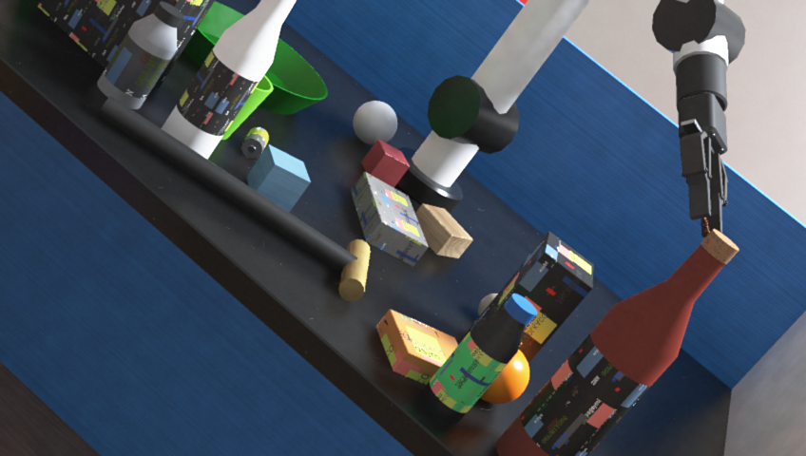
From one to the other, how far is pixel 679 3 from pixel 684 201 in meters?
0.414

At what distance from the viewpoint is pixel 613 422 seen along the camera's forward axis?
1061 millimetres

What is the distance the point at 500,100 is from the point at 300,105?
279 mm

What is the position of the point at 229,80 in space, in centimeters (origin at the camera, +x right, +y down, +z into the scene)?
(-18.3, -15.6, 117.1)

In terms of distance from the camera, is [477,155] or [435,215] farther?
[477,155]

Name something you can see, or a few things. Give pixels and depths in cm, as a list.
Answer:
- block (442,232): 146.0 cm
- box (388,219): 135.0 cm

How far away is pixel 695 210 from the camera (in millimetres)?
1343

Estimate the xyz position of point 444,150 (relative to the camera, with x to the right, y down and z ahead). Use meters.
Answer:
(0.059, -0.111, 1.589)

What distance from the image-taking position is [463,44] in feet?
6.161

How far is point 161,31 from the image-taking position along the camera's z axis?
3.930 feet

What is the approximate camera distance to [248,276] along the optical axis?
108.0 centimetres

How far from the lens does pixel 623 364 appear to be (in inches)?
40.57

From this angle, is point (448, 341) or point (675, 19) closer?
point (448, 341)

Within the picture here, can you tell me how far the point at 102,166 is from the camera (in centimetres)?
111.3

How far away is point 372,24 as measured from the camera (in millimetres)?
1923

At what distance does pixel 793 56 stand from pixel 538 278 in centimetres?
427.2

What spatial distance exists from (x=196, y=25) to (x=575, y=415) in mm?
629

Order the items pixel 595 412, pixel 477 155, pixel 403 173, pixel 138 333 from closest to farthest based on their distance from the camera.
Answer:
pixel 595 412 < pixel 403 173 < pixel 477 155 < pixel 138 333
